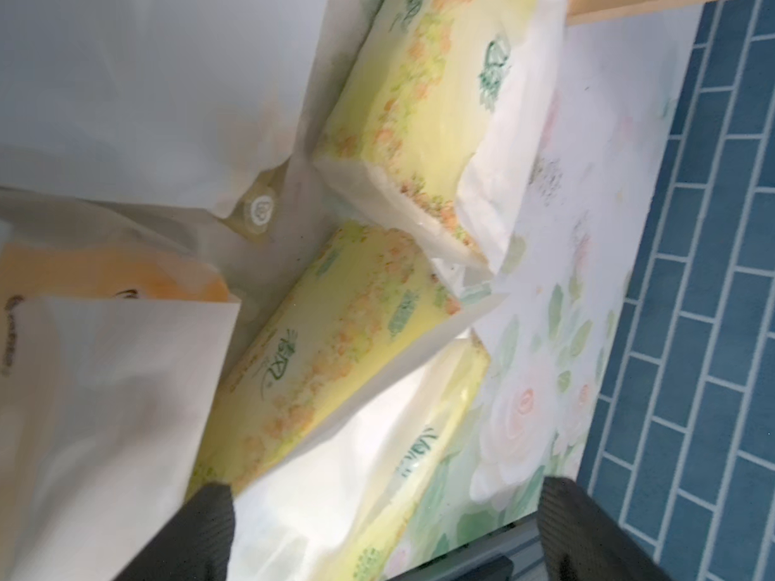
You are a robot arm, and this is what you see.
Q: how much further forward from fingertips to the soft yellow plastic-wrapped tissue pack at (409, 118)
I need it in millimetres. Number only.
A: 87
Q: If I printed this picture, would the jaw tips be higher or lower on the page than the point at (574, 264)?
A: lower
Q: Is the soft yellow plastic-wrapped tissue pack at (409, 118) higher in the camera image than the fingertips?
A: yes
